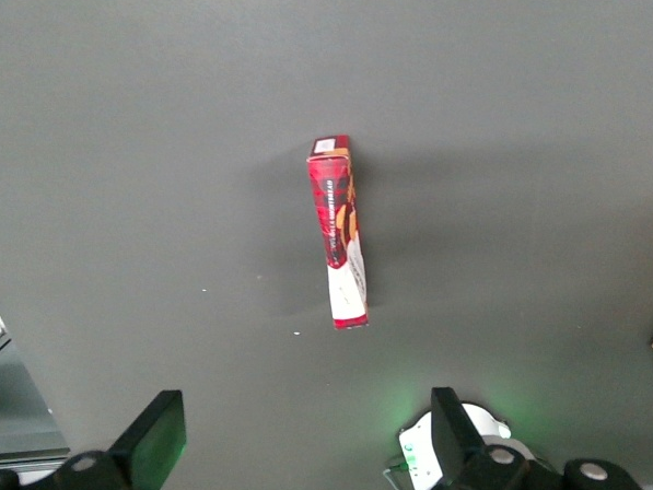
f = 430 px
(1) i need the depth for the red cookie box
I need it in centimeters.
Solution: 46.1
